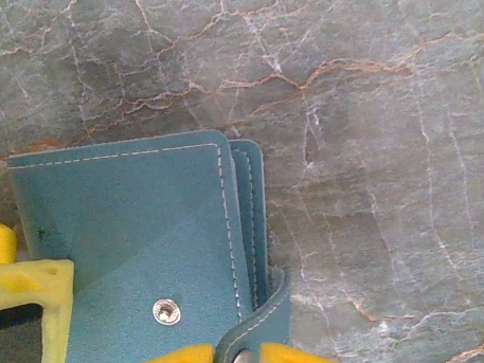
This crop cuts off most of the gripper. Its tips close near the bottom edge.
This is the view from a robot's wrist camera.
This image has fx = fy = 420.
The wallet near x=157, y=219 lies to the gripper's left.
From the viewpoint of this photo, the wallet near x=157, y=219 is 4.6 inches away.
The TCP, moving up or down in the tool frame to center on the wallet near x=157, y=219, needs to go 0.7 inches up.
